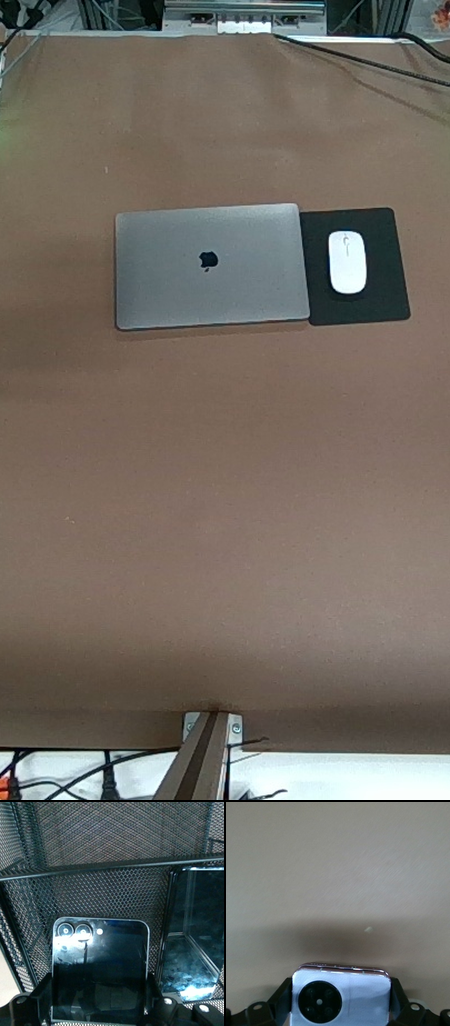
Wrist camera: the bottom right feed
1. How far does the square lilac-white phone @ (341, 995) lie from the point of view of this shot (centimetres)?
The square lilac-white phone @ (341, 995) sits about 13.0 centimetres away.
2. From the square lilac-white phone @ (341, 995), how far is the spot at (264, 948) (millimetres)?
Looks like 75 millimetres.
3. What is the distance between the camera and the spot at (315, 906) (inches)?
Looks like 5.9 inches.
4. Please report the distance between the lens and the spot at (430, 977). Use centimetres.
I'd say 14.1 centimetres.
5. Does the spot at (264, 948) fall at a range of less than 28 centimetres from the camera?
Yes
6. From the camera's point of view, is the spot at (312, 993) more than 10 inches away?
No
